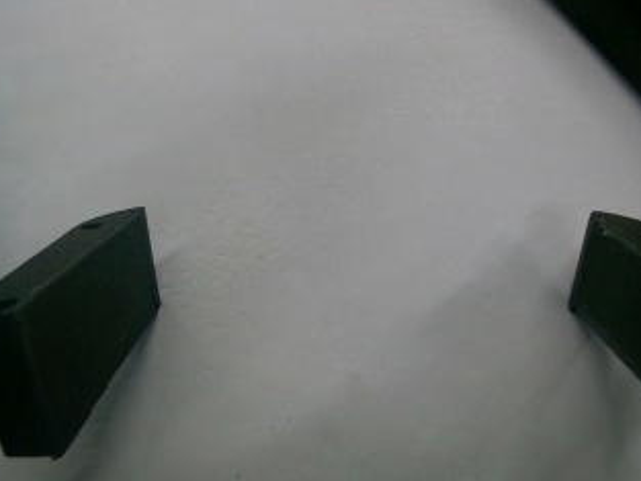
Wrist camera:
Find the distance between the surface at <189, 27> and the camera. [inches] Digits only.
5.2
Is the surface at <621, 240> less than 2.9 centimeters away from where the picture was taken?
no
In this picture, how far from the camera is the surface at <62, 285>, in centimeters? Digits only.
6.5
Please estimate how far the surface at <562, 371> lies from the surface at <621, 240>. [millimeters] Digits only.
33
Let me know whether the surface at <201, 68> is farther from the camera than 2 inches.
yes
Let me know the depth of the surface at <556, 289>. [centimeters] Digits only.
9.8
